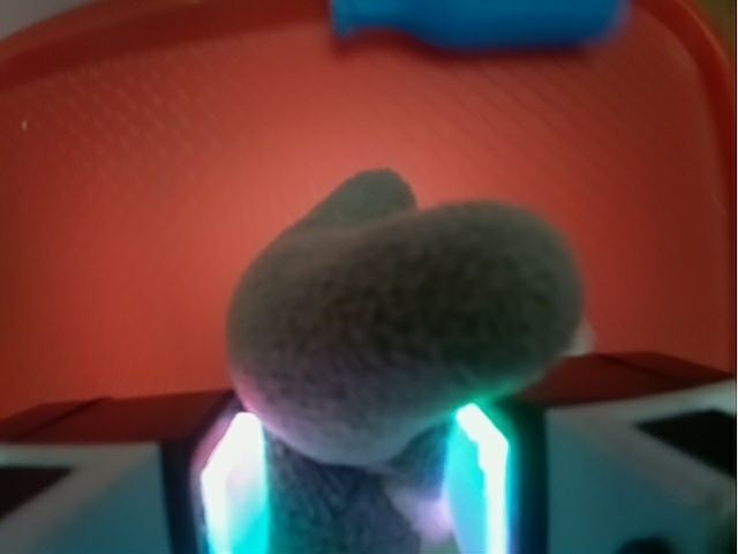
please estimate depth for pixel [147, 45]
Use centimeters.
15.6
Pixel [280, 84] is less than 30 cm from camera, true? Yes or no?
yes
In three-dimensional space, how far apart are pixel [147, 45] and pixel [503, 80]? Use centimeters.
15.4
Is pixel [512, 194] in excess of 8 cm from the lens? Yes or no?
yes
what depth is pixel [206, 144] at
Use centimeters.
16.0
